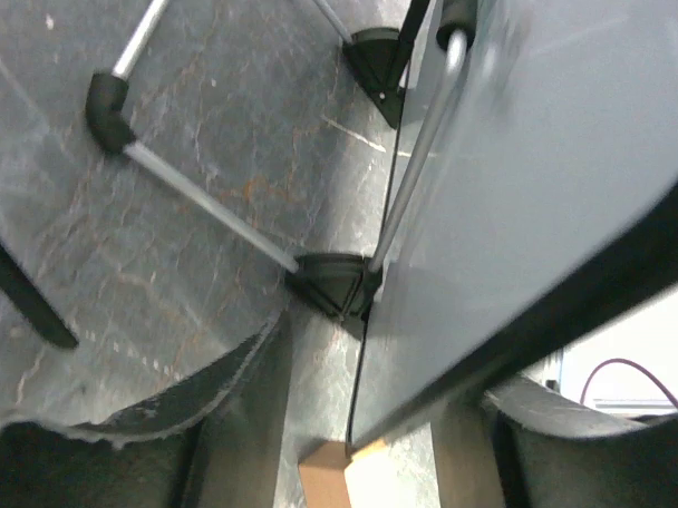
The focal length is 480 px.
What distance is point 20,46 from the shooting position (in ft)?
0.465

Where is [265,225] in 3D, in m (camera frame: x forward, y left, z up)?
(0.214, 0.032, 0.012)

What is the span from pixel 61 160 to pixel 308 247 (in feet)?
0.378

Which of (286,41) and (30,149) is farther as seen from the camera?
(286,41)

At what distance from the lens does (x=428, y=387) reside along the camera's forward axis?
100mm

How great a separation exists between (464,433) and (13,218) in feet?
0.417

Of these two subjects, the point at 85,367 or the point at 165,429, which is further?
the point at 85,367

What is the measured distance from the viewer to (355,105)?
29.5cm

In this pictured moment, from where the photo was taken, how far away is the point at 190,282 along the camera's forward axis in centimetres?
17.7

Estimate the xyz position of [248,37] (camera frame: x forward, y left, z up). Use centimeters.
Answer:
(22.3, 4.1, 9.9)

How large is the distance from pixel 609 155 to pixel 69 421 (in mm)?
146

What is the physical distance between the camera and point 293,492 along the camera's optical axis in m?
0.203

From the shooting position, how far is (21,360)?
12.9 centimetres

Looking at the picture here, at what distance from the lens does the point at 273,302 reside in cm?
21.0

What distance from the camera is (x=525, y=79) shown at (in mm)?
99

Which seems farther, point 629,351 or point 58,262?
point 629,351

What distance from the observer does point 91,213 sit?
15.1 cm

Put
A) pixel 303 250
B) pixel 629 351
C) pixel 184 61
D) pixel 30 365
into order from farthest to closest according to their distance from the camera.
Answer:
pixel 629 351 > pixel 303 250 > pixel 184 61 > pixel 30 365

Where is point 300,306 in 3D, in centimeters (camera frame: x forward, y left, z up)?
(22.5, 1.8, -2.5)

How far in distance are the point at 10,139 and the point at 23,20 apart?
3.7 centimetres

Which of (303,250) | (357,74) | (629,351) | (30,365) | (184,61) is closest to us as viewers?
(30,365)

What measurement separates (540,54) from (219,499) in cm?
10.2

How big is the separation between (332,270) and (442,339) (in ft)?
0.397
